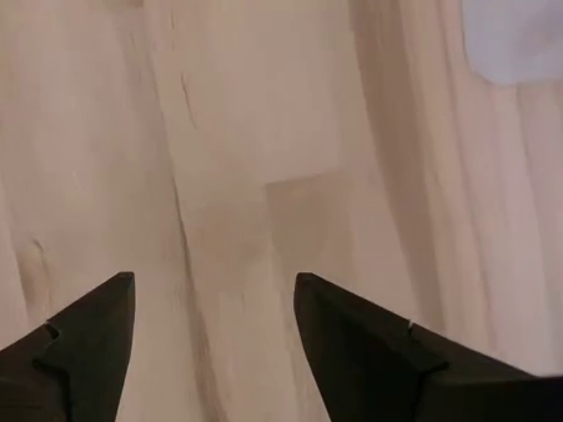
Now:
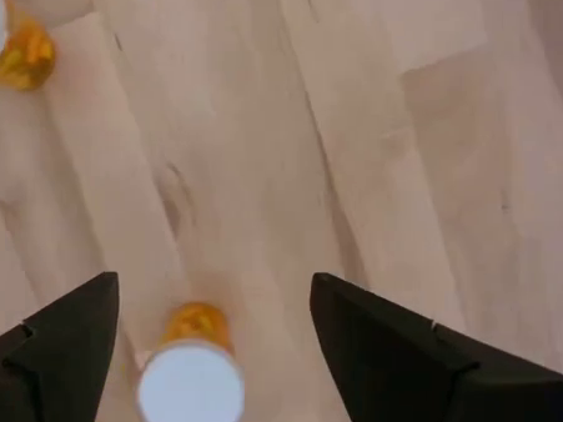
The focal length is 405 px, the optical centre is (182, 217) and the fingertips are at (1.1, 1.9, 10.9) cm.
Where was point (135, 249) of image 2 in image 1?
out of view
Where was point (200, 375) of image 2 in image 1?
out of view
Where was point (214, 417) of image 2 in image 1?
out of view
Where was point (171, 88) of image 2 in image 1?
[44, 161]
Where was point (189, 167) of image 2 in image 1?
[51, 243]
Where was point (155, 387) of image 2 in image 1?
out of view
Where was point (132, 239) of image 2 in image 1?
out of view
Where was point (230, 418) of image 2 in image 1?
out of view
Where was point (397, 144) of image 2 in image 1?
[256, 249]
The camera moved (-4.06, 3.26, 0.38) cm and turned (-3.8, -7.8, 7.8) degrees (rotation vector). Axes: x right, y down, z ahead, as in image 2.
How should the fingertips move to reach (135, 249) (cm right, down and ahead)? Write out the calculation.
Match in image 1: out of view, so can't triangulate
Depth by eye: about 21.8 cm
Right of the camera = (x - centre x) * depth / focal length = (135 - 182) * 21.8 / 405 = -2.5 cm
Down from the camera = (y - centre y) * depth / focal length = (249 - 217) * 21.8 / 405 = 1.7 cm
From the fingertips = (right, down, depth) - fingertips = (-2.5, 1.7, 21.8) - (1.1, 1.9, 10.9) = (-3.6, -0.2, 10.9) cm
Would the fingertips close on that exact spot? no
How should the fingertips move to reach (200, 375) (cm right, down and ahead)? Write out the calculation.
Match in image 1: out of view, so can't triangulate
Depth by eye: about 14.7 cm
Right of the camera = (x - centre x) * depth / focal length = (200 - 182) * 14.7 / 405 = 0.7 cm
Down from the camera = (y - centre y) * depth / focal length = (375 - 217) * 14.7 / 405 = 5.7 cm
From the fingertips = (right, down, depth) - fingertips = (0.7, 5.7, 14.7) - (1.1, 1.9, 10.9) = (-0.4, 3.8, 3.8) cm
Would the fingertips close on that exact spot? no
